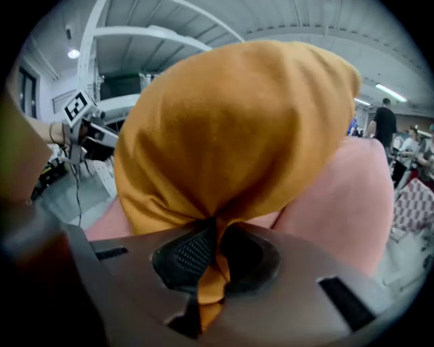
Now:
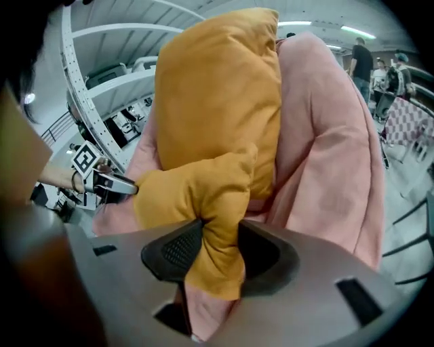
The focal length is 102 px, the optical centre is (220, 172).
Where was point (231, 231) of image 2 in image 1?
moved
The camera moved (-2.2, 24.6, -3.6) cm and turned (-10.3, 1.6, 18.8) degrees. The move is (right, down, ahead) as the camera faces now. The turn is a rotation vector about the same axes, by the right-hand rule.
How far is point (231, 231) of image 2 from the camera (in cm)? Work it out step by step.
Same point in image 1: it moved, so can't triangulate
Estimated depth: about 9.2 cm
